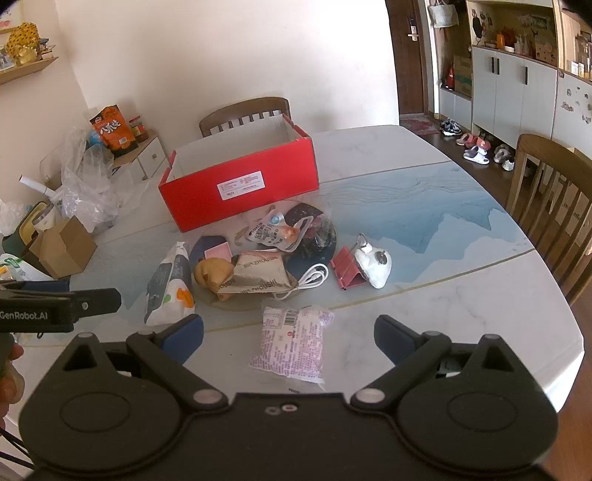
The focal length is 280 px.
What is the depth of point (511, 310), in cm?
25.0
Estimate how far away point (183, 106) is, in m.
1.184
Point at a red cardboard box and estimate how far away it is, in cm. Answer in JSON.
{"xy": [249, 166], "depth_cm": 45.0}
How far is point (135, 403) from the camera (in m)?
0.049
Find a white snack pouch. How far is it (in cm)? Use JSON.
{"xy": [169, 294], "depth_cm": 30.0}
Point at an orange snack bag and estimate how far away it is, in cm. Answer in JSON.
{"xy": [110, 124], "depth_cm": 99.2}
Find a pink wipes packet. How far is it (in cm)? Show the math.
Pixel: (292, 333)
Edge pixels: (261, 335), (322, 346)
Span in the image = √((322 − 261)² + (346 − 335)²) = 62 px
Physical span ≈ 6.0 cm
Depth = focal length × physical span ÷ span in the image = 280 × 6.0 ÷ 62 = 27.1 cm
